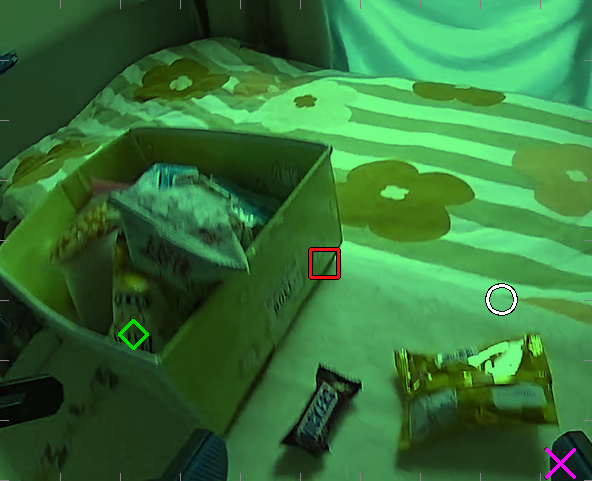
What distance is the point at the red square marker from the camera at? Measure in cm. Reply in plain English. From the lens, the point at the red square marker is about 44.8 centimetres away.
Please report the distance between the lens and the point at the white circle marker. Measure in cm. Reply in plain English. The estimated depth of the point at the white circle marker from the camera is 39.7 centimetres.
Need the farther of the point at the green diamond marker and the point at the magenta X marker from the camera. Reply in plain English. Of the point at the green diamond marker and the point at the magenta X marker, the camera is farther from the point at the green diamond marker.
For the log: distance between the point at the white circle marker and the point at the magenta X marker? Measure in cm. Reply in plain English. The point at the magenta X marker lies at a distance from the point at the white circle marker of about 33.8 centimetres.
